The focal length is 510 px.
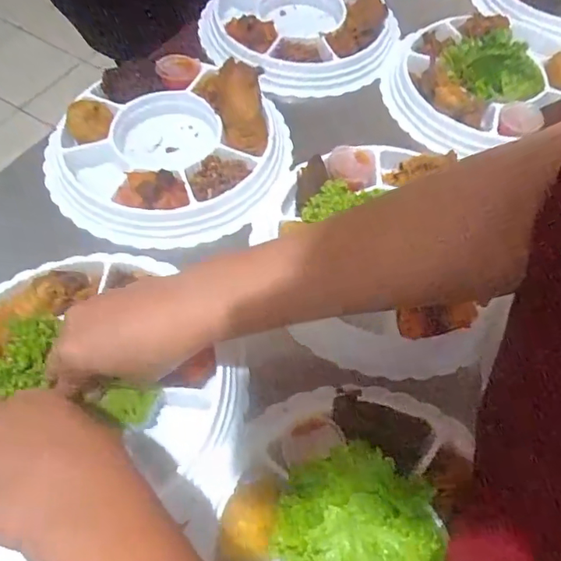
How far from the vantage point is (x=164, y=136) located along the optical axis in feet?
1.669

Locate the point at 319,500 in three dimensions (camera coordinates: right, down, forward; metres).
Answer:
(0.023, 0.131, 0.304)

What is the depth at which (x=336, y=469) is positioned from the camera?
1.028ft

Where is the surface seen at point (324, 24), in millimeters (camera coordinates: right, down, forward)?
(57, -331, 661)

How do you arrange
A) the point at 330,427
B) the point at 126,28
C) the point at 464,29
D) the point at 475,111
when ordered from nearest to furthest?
the point at 330,427
the point at 475,111
the point at 464,29
the point at 126,28

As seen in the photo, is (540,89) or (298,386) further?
(540,89)

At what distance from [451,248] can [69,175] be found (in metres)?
0.336

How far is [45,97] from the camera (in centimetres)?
163.5

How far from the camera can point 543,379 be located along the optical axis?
0.986ft

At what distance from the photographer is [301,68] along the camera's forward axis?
55.7cm

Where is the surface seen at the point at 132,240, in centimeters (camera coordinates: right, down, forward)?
(-13.0, -3.5, 44.9)

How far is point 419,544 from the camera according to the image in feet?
0.998

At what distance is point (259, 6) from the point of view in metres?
0.628

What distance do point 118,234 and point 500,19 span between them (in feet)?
1.639

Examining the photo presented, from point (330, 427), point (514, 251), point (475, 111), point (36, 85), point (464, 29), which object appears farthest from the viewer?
point (36, 85)

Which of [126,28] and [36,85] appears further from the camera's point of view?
[36,85]

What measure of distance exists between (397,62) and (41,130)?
4.848ft

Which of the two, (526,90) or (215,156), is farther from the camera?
(526,90)

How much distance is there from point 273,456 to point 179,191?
239 millimetres

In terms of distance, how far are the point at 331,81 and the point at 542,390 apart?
0.399m

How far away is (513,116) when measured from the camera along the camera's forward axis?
1.716 feet

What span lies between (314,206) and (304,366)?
0.133 metres

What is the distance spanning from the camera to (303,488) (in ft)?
1.032
